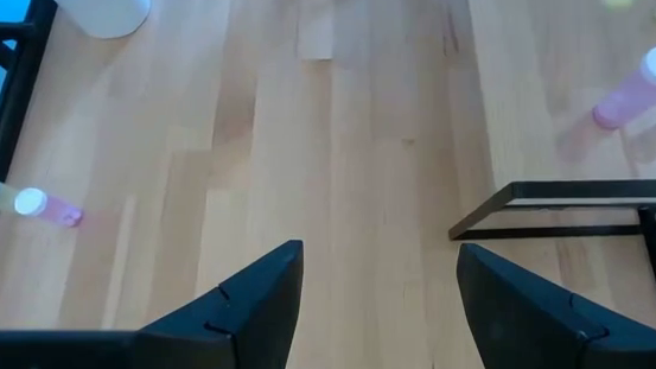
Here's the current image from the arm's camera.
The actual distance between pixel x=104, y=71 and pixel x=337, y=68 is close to 30 cm.
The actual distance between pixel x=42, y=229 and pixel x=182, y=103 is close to 21 cm.
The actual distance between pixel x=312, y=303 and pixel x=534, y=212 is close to 25 cm.
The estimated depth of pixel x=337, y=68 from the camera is 49 cm.
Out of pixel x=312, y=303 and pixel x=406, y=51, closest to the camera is pixel x=312, y=303.
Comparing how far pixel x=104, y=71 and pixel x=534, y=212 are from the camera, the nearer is pixel x=534, y=212.
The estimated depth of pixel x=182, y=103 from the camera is 49 cm.
